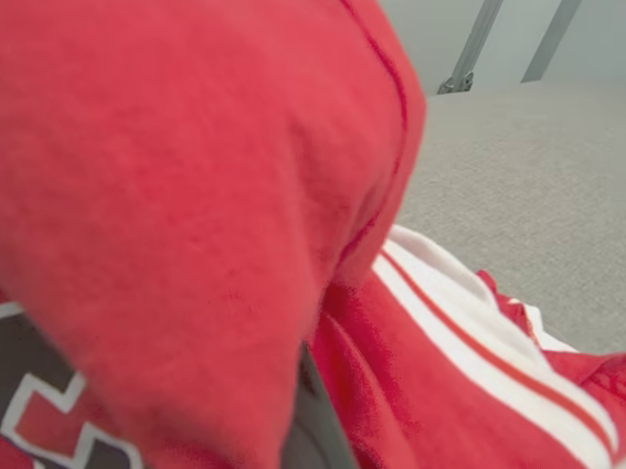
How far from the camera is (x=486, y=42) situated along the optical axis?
3.706ft

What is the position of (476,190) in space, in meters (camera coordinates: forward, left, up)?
(0.363, -0.104, 0.028)

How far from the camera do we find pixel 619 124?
0.56 meters

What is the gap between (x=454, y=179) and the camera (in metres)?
0.37

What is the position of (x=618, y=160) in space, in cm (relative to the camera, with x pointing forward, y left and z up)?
(47.4, -25.1, 6.0)

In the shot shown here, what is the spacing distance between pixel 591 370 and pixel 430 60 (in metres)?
0.89

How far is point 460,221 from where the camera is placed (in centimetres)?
32.2

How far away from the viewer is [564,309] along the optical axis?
27.3 cm

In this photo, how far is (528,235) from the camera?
32.7cm

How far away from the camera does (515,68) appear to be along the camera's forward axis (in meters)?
1.13

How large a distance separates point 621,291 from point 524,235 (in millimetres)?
58

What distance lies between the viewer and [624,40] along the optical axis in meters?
0.96

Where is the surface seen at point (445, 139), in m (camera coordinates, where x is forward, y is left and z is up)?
(0.431, -0.100, 0.072)

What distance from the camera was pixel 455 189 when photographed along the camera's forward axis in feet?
1.17
